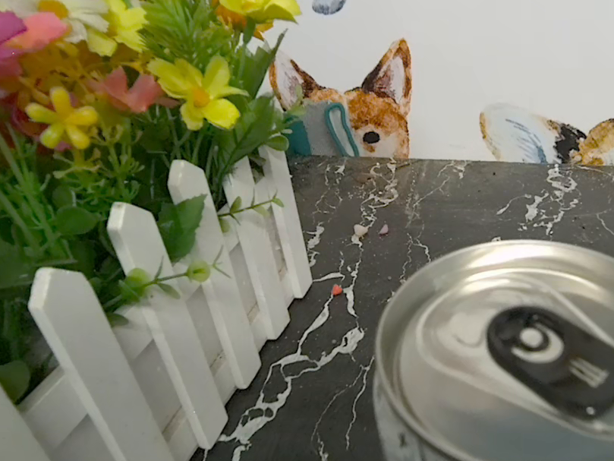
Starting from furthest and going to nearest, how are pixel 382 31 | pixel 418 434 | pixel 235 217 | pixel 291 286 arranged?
pixel 382 31, pixel 291 286, pixel 235 217, pixel 418 434

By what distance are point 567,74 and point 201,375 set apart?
1.264 ft

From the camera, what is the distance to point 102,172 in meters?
0.206

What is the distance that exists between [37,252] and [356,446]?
0.149 m

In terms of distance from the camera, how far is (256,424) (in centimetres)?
26.9

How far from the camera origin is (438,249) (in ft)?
1.194

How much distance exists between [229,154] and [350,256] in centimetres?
15.7

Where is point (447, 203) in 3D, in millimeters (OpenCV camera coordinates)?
(120, -21, 418)

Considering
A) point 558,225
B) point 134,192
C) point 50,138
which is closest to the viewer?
point 50,138

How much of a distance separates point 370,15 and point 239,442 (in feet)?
1.206

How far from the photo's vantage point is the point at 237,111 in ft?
0.678

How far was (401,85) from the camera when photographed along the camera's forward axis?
49.6cm

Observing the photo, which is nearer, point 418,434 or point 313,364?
point 418,434

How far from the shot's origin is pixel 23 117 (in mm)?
164

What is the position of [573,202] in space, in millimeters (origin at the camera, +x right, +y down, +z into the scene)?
(219, -22, 382)

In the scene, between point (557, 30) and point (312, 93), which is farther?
point (312, 93)

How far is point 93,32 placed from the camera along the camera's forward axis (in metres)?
0.207

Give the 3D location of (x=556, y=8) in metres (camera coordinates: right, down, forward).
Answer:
(0.215, -0.181, 0.408)

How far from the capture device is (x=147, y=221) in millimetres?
214

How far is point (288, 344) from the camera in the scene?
31.2 cm

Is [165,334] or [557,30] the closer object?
[165,334]

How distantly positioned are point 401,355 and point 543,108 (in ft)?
1.449

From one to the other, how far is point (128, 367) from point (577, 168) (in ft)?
1.297
